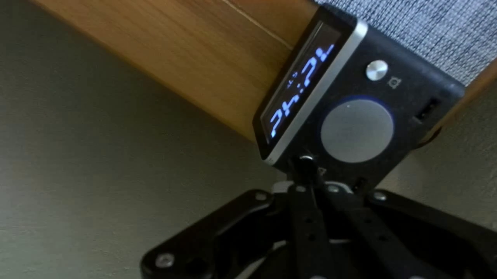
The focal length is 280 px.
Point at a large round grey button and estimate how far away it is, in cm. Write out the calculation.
Location: (358, 124)
Opposite edges: (323, 144), (391, 117)
Size in pixels = √((391 - 323)² + (144 - 117)²) = 73 px
Actual size ≈ 3.9 cm
Depth = focal length × actual size / size in pixels = 280 × 3.9 / 73 = 15.0 cm
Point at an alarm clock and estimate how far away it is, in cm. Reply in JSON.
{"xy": [358, 99], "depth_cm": 15.3}
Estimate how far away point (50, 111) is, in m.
0.439
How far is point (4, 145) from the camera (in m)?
0.368
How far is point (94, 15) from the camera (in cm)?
21.1
